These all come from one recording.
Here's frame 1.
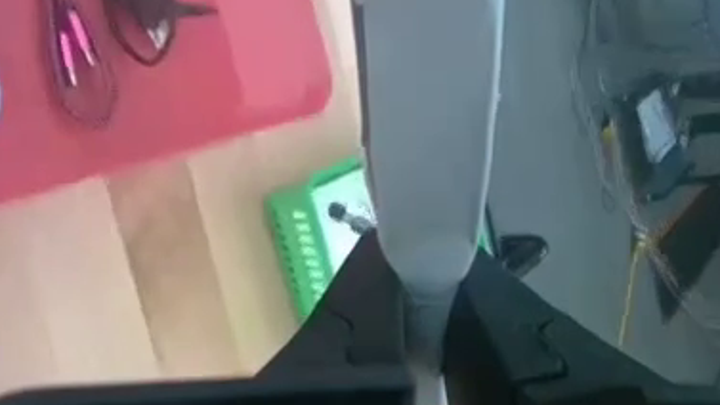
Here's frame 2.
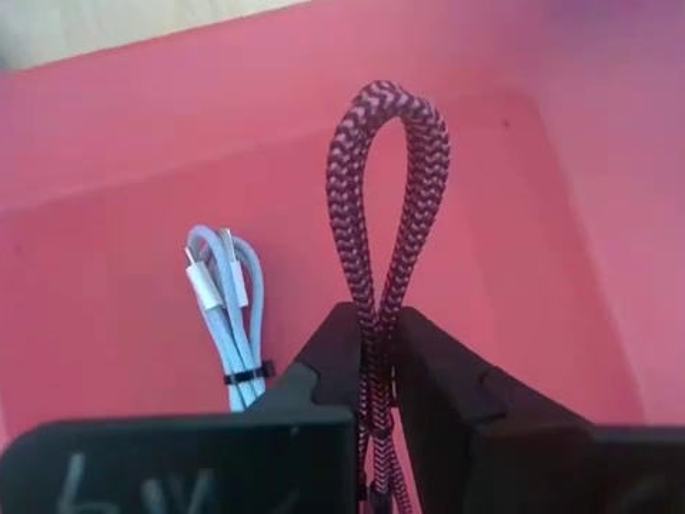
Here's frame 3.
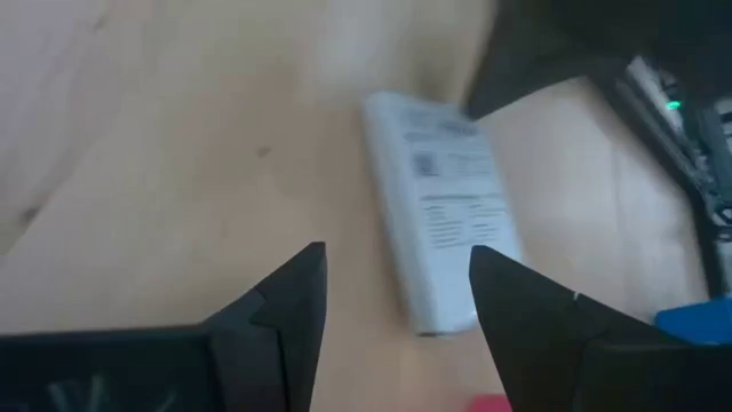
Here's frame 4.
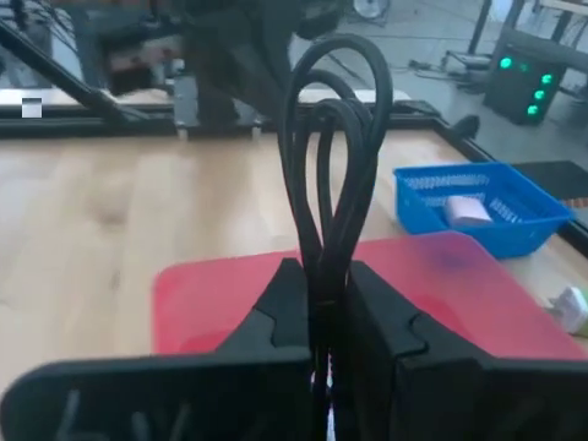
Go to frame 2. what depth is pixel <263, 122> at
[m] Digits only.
0.180

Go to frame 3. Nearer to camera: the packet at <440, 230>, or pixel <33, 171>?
pixel <33, 171>

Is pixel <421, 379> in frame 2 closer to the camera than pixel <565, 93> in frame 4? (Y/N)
Y

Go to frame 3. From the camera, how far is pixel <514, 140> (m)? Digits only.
0.270

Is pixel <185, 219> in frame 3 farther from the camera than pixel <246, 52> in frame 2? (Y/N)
N

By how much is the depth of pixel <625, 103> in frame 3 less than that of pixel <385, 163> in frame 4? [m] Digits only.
0.125

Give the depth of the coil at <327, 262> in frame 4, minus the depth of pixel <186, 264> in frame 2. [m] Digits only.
-0.080

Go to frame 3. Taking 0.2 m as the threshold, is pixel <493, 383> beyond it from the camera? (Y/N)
N

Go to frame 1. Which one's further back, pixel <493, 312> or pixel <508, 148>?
pixel <508, 148>

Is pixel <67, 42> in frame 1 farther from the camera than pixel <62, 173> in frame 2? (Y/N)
Y

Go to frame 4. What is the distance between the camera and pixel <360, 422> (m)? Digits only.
0.077

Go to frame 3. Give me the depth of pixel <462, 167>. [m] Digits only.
0.197

